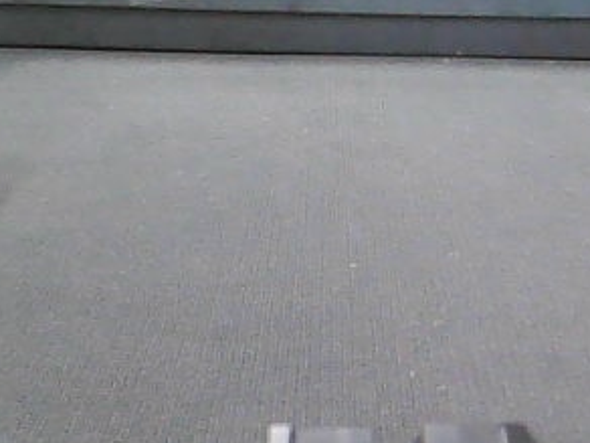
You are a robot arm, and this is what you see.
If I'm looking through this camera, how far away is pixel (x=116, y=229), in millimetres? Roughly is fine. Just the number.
579
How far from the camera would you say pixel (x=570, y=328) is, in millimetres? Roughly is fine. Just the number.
462
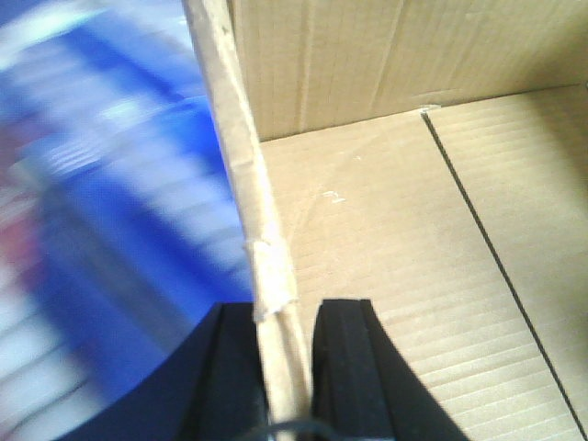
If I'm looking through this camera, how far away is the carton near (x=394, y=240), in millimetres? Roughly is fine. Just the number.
295
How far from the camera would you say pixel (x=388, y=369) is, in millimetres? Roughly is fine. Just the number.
80
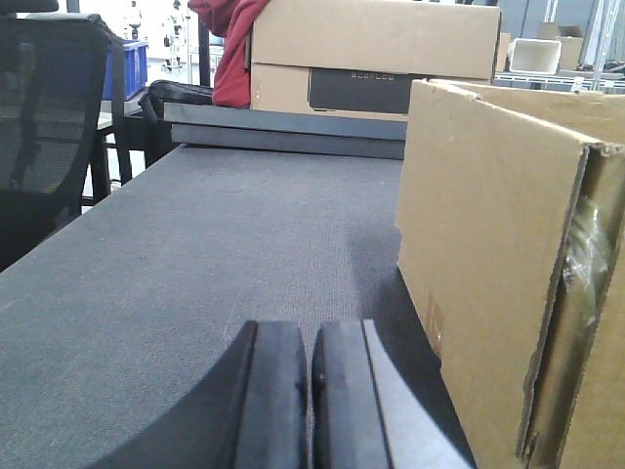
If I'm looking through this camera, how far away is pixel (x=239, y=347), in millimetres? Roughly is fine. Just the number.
92
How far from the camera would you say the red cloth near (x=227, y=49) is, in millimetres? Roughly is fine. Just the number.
949
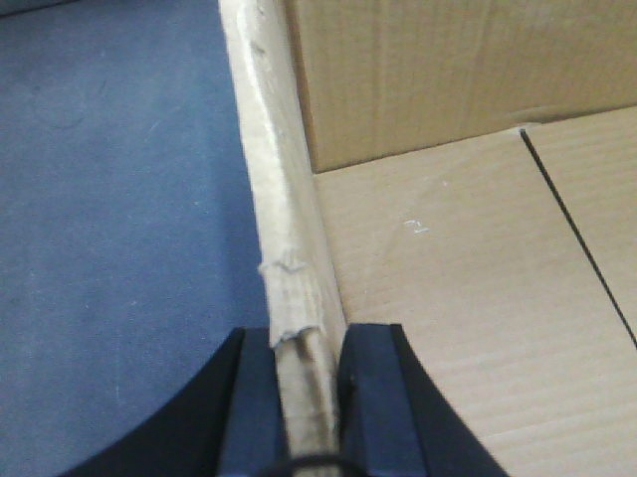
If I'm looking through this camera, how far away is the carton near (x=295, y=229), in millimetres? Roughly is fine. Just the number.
103
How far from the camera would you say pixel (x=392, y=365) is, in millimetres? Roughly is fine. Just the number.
87
